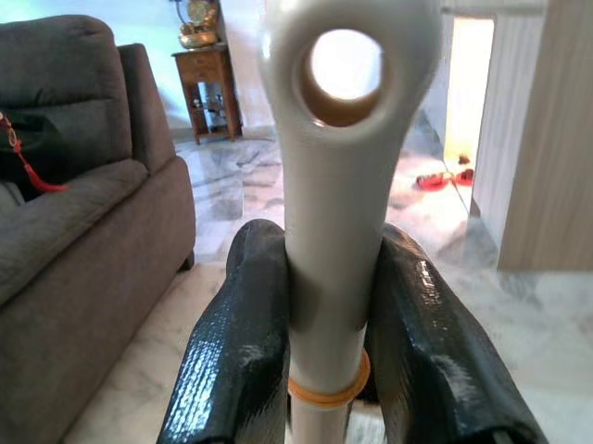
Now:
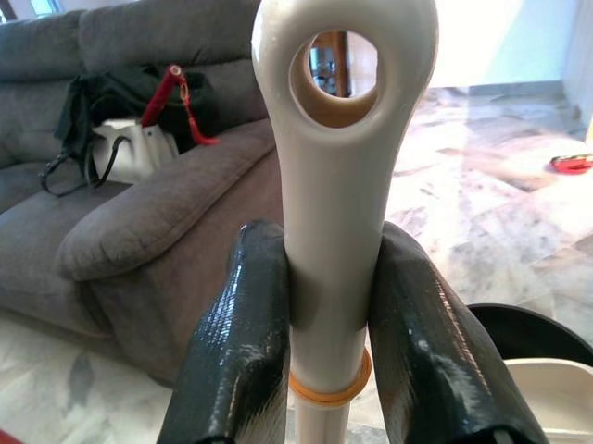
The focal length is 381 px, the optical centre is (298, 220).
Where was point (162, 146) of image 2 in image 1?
[2, 196]
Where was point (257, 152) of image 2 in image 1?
[112, 196]
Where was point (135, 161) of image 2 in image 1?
out of view
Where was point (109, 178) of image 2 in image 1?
out of view
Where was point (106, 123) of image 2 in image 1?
out of view
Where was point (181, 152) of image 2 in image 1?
[26, 200]
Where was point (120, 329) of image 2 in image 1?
out of view
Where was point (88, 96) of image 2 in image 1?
out of view
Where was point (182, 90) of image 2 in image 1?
[11, 135]
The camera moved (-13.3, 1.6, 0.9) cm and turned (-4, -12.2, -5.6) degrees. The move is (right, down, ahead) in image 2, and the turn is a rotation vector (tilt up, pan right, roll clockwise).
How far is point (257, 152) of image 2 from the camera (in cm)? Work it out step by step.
In image 1: (112, 196)
Lens distortion: small
Corrected for the turn = (112, 196) rotated by (4, 12.2, 5.6) degrees = (207, 159)
Disparity in x = 207 - 257 = -50 px
Pixels from centre = 207 - 298 = -91 px
Depth = (focal length × move right - pixels from centre × move ahead) / disparity = (381 × (-13.3) - (-91) × 0.9) / (-50) = (-5067.3 - (-81.9)) / (-50) = -4985.4 / (-50) = 99.7 cm
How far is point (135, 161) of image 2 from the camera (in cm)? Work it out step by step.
In image 1: out of view, so can't triangulate
Depth by eye ≈ 103.2 cm
